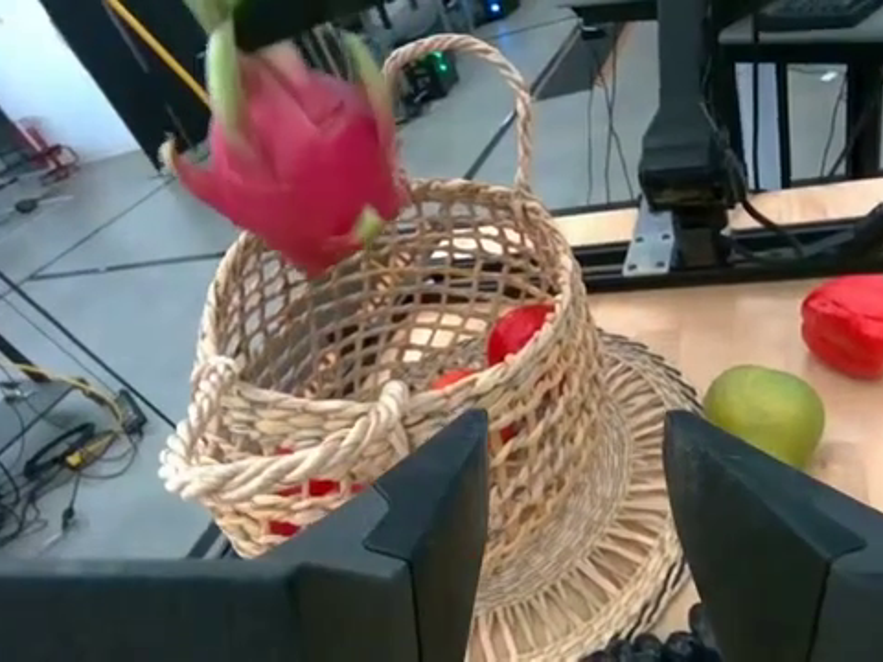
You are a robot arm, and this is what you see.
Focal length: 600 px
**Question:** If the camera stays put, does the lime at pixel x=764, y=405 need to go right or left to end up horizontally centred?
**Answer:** Left.

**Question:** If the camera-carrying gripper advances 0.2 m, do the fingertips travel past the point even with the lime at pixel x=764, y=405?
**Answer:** No.

